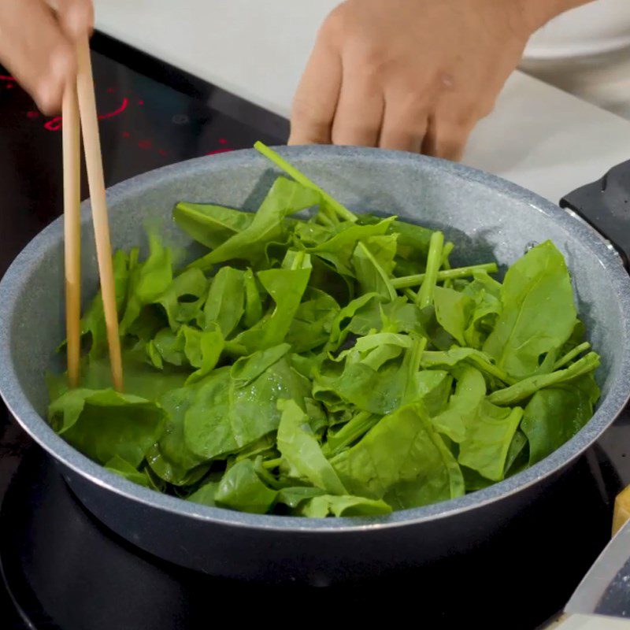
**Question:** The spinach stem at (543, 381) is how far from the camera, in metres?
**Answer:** about 0.586 m

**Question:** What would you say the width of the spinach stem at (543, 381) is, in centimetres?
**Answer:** about 0.6 cm

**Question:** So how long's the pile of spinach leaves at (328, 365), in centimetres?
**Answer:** about 24.3 cm

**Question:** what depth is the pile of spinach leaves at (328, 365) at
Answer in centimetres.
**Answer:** about 60.8 cm

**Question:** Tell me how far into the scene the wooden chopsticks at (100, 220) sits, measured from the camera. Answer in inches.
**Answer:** about 22.8 in

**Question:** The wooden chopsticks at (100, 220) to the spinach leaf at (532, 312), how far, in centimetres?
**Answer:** about 20.0 cm

